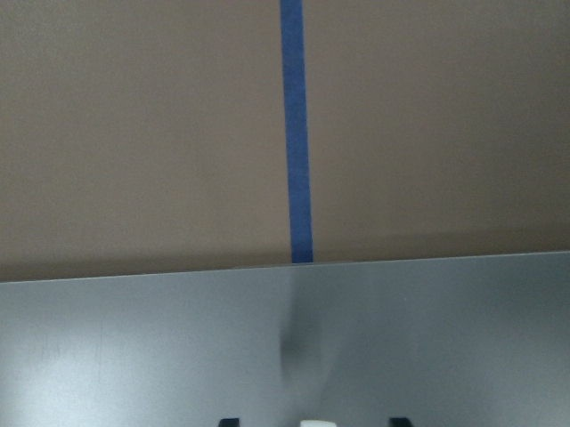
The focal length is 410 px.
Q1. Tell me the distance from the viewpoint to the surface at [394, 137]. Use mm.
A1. 191mm

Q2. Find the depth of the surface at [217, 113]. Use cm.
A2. 19.1cm

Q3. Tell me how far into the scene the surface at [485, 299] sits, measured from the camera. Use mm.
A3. 183mm

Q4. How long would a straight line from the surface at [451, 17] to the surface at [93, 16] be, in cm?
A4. 16.3cm

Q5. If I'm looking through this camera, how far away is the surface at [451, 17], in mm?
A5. 188mm

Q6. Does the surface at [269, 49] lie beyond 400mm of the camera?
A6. Nope

